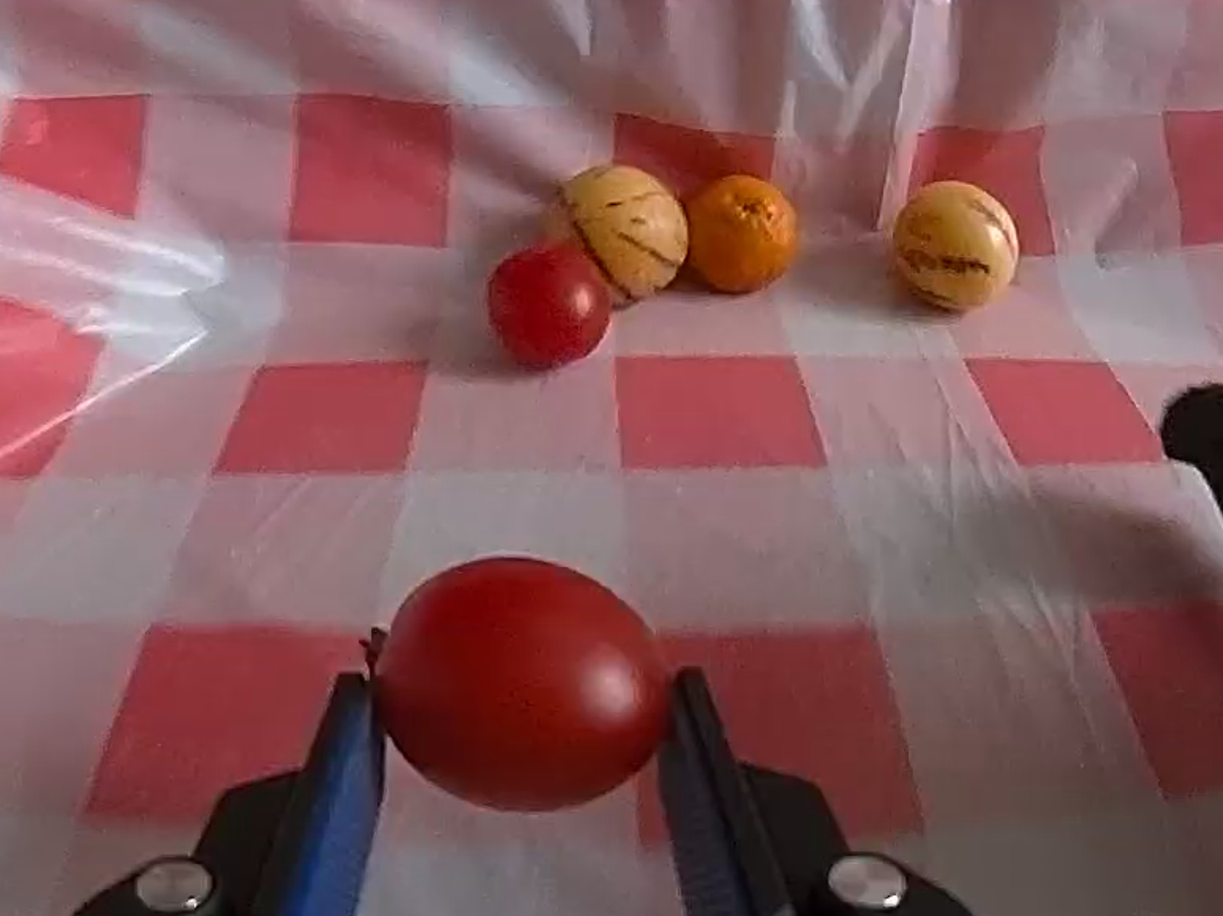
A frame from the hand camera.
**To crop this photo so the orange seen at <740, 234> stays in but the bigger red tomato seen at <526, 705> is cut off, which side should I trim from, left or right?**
Left.

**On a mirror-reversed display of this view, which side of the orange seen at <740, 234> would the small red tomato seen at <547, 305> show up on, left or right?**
Right.

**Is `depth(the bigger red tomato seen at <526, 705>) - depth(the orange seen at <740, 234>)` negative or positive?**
Negative.

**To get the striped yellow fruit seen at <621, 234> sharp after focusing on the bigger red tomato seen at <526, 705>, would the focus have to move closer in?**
No.

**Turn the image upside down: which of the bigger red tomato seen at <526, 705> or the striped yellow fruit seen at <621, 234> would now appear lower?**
The striped yellow fruit.

